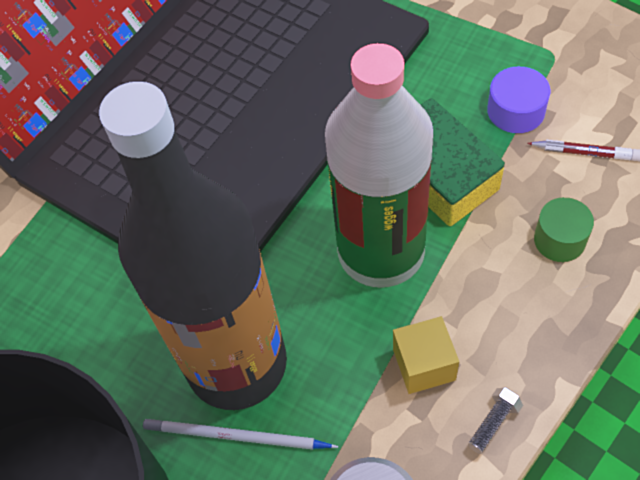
**Check whether the width of the cylinder located at [563, 229] is under 2 cm. Answer yes or no.**
no

**is the block located at [425, 354] thinner than 7.3 cm across
Answer yes or no.**
yes

**How far is the block located at [425, 354] from where the picture was taken?**
approximately 60.8 cm

**The pen located at [588, 149] from the bolt located at [495, 418], distance?**
approximately 24.4 cm

